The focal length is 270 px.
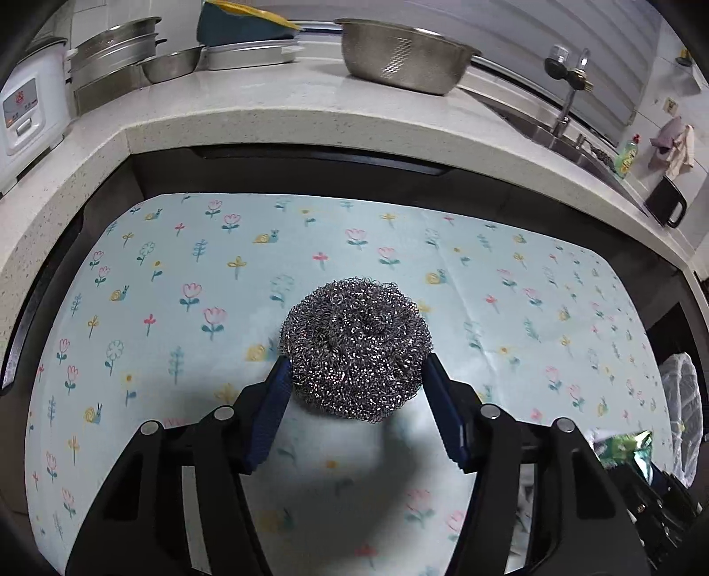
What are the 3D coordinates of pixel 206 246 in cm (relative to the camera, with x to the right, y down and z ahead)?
(-12.1, -3.4, 19.7)

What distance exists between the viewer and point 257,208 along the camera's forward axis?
230mm

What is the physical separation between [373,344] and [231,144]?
26.3cm

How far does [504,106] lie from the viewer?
0.618 m

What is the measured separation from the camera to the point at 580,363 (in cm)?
17.0

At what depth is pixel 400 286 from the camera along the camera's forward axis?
19.4 cm

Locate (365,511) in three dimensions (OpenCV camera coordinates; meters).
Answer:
(0.005, 0.112, 0.103)

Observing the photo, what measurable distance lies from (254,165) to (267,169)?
0.016 metres

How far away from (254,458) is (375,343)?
66mm

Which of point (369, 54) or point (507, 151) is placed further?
point (369, 54)

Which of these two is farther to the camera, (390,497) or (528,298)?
(528,298)

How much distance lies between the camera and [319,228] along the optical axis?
22.2 centimetres

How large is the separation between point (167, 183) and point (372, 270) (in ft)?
0.924

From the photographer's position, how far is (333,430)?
12.9cm

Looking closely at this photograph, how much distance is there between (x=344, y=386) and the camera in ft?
0.332

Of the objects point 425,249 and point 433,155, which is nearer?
point 425,249

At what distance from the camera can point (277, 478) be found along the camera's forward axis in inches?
4.28

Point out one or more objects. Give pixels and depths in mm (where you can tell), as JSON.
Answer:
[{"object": "steel-wool scourer", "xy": [354, 349], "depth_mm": 107}, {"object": "rice cooker", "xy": [26, 110]}, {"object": "steel colander", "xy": [399, 53]}, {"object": "stone counter", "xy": [288, 110], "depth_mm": 221}, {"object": "flowered tablecloth", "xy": [177, 275], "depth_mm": 176}]
